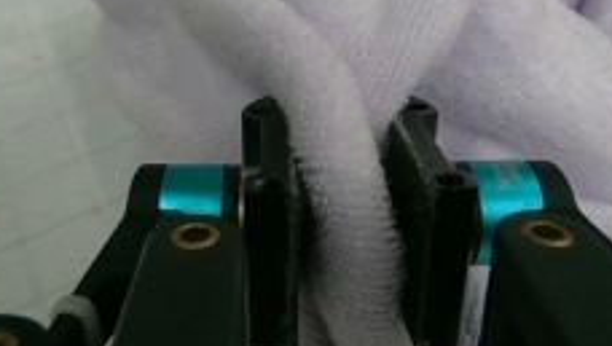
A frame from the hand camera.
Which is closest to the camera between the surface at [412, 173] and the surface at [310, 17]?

the surface at [412, 173]

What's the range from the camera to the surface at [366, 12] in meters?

approximately 0.116 m

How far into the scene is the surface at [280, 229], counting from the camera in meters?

approximately 0.079 m

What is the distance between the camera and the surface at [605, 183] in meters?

approximately 0.134 m

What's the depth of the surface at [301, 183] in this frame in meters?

approximately 0.094 m

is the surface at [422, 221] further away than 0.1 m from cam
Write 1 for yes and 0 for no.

0

